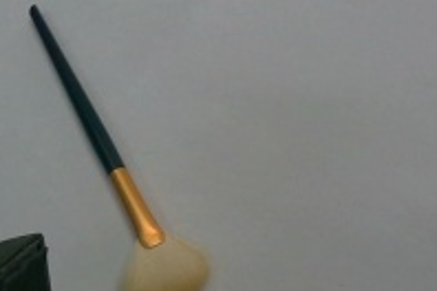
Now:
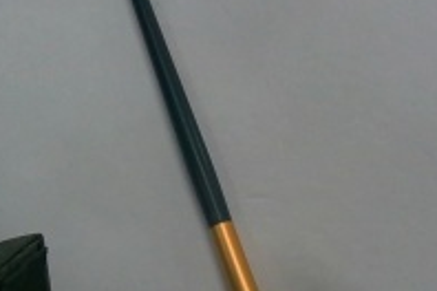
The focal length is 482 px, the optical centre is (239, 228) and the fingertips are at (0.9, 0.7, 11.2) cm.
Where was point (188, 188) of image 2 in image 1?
[91, 153]
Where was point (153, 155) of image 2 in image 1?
[63, 137]
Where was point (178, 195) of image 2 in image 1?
[83, 159]
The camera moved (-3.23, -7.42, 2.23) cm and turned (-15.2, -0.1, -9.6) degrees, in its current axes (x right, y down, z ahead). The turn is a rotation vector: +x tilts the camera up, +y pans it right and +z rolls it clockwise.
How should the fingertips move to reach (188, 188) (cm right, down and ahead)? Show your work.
Same point in image 1: (91, 153)
Lens distortion: small
Without the rotation = (91, 153) rotated by (15.2, 0.1, 9.6) degrees = (106, -13)
Shift in y = -13 - 188 = -201 px
Pixels from centre = -13 - 228 = -241 px
Depth = (focal length × move down - pixels from centre × move ahead) / shift = (482 × (-7.42) - (-241) × 2.23) / (-201) = (-3576.44 - (-537.43)) / (-201) = -3039.01 / (-201) = 15.1 cm
Right of the camera = (x - centre x) × depth / focal length = (188 - 239) × 15.1 / 482 = -1.6 cm
Down from the camera = (y - centre y) × depth / focal length = (188 - 228) × 15.1 / 482 = -1.3 cm
From the fingertips = (right, down, depth) - fingertips = (-1.6, -1.3, 15.1) - (0.9, 0.7, 11.2) = (-2.5, -2.0, 3.9) cm
Is that point where the fingertips would close? no
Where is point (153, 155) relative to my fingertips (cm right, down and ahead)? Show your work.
Same point in image 1: (63, 137)
Lens distortion: small
Without the rotation = (63, 137) rotated by (15.2, 0.1, 9.6) degrees = (77, -38)
Shift in y = -38 - 155 = -193 px
Pixels from centre = -38 - 228 = -266 px
Depth = (focal length × move down - pixels from centre × move ahead) / shift = (482 × (-7.42) - (-266) × 2.23) / (-193) = (-3576.44 - (-593.18)) / (-193) = -2983.26 / (-193) = 15.5 cm
Right of the camera = (x - centre x) × depth / focal length = (153 - 239) × 15.5 / 482 = -2.8 cm
Down from the camera = (y - centre y) × depth / focal length = (155 - 228) × 15.5 / 482 = -2.3 cm
From the fingertips = (right, down, depth) - fingertips = (-2.8, -2.3, 15.5) - (0.9, 0.7, 11.2) = (-3.7, -3.0, 4.3) cm
Is that point where the fingertips would close? no
